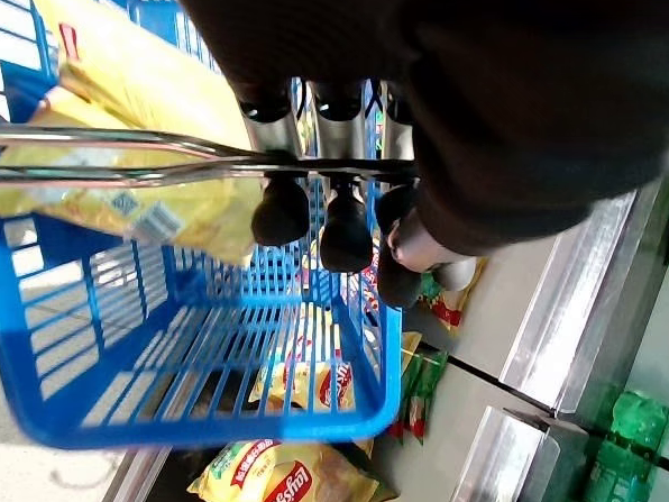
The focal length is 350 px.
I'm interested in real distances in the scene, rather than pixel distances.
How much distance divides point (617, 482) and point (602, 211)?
271 mm

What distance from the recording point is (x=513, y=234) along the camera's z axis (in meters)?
0.07

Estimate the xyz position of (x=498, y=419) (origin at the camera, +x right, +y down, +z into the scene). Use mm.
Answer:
(111, 113, 226)

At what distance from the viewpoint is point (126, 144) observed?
11.1 cm

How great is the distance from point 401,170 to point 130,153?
152 mm

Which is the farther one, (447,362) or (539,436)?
(447,362)

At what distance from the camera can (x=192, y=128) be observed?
22.0 centimetres

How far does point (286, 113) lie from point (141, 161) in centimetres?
12.8

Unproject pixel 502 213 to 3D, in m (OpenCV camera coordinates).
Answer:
(0.030, -0.007, 0.062)

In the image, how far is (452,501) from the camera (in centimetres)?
22.7

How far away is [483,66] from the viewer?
49 mm

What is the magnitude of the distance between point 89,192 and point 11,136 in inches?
3.99

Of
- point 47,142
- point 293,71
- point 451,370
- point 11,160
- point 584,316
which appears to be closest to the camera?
point 293,71

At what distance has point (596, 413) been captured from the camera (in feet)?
0.98

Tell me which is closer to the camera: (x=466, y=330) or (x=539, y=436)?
(x=539, y=436)

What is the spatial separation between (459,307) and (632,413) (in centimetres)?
24.1

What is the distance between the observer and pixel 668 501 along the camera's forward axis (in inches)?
11.45

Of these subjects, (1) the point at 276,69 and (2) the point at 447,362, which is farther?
(2) the point at 447,362

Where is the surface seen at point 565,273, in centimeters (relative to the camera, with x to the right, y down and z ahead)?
(16.1, 1.6, 24.0)

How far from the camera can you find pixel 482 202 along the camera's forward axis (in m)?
0.06

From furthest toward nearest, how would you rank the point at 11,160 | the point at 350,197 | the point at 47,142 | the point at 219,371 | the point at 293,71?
the point at 219,371, the point at 11,160, the point at 350,197, the point at 47,142, the point at 293,71

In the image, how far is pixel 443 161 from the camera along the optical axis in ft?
0.21

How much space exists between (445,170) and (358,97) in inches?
2.35
